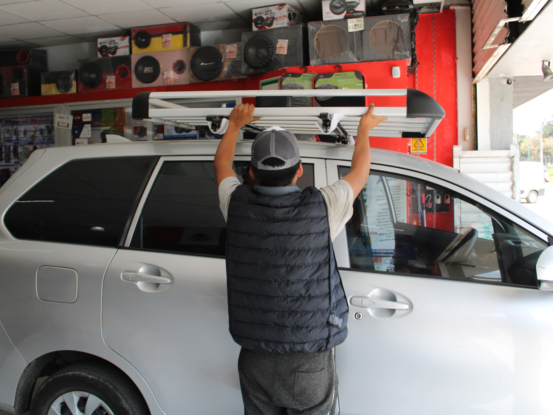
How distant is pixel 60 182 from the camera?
195cm

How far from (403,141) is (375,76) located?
0.80m

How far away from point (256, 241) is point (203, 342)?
0.64 meters

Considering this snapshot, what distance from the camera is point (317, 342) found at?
4.18ft

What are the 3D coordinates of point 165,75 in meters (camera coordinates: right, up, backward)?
(-1.50, 1.78, -5.27)

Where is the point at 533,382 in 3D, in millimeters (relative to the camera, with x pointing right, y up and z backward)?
(971, -661, -1483)

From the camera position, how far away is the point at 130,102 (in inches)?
215

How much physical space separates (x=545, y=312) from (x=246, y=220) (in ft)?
3.91

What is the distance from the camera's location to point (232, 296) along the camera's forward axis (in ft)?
4.41

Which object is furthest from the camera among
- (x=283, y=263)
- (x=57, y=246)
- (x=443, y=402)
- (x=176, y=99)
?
(x=176, y=99)

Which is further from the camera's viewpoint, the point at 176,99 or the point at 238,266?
the point at 176,99

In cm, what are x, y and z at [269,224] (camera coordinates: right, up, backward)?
(-2, -6, -127)

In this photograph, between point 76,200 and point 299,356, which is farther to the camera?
point 76,200

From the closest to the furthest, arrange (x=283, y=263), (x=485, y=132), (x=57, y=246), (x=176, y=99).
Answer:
(x=283, y=263) → (x=57, y=246) → (x=176, y=99) → (x=485, y=132)

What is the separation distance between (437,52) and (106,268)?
4.73 m

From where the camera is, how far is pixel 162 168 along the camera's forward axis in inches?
73.9

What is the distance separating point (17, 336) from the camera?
1.82m

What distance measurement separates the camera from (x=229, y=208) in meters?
1.36

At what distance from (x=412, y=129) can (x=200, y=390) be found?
64.9 inches

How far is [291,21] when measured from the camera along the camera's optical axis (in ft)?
15.3

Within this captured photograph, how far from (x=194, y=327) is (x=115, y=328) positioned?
0.37 metres

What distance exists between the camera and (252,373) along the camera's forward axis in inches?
53.1
